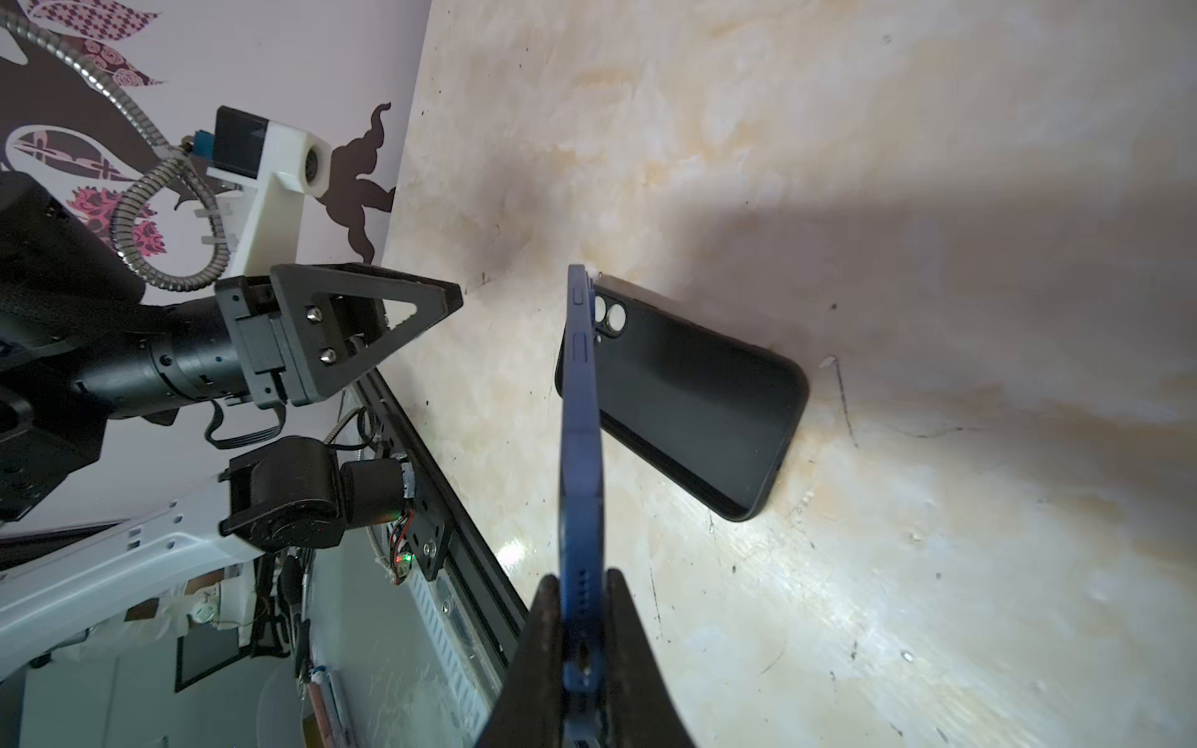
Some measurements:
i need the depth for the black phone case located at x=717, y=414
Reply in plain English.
The depth is 0.203 m.
